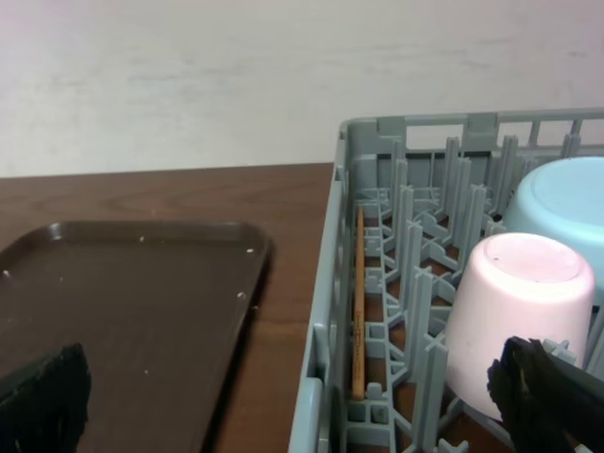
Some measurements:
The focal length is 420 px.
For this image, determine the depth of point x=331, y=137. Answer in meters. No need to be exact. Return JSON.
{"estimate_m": 0.60}

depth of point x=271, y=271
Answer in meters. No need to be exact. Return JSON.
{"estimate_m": 0.41}

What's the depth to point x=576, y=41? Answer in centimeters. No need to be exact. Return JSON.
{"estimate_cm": 51}

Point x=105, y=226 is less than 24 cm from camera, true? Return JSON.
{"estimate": false}

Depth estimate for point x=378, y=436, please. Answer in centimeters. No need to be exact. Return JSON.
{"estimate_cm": 24}

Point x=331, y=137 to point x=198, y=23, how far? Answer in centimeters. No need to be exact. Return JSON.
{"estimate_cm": 23}

